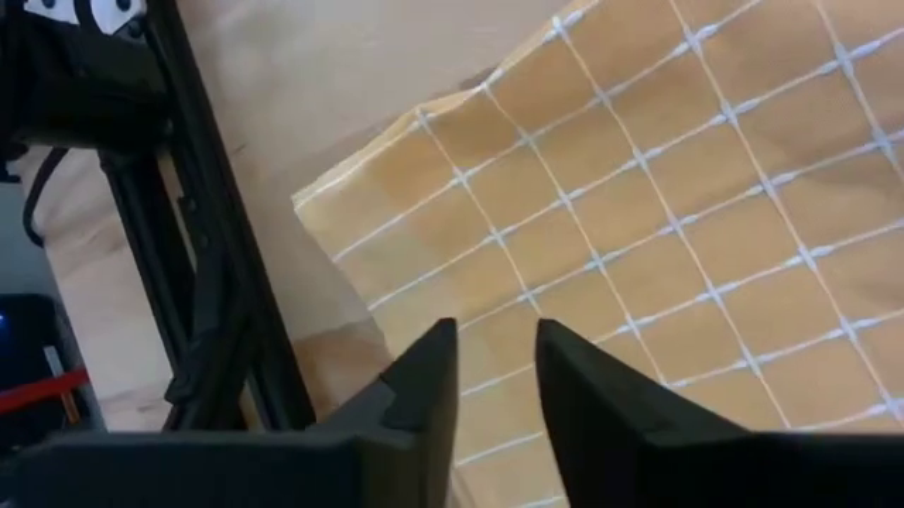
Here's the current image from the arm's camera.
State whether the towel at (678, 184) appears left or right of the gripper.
right
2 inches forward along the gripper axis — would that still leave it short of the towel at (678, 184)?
yes
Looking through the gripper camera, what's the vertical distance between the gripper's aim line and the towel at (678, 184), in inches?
up: 0.8 inches
